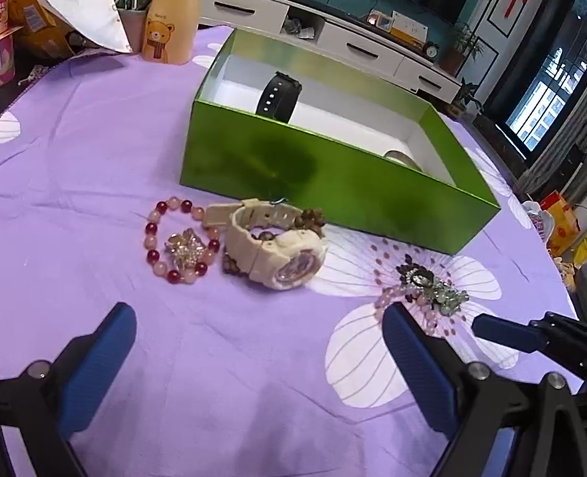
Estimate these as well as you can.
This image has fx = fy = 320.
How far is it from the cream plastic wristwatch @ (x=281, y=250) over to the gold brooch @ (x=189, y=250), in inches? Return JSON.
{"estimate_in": 2.1}
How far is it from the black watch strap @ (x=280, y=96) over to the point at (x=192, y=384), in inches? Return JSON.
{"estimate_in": 9.2}
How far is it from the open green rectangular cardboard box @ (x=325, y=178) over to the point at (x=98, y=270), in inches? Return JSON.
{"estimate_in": 6.4}
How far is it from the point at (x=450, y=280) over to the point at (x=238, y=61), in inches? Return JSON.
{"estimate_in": 13.2}
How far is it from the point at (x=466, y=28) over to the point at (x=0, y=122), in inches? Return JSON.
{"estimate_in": 110.2}
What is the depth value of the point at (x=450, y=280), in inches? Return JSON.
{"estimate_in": 11.0}
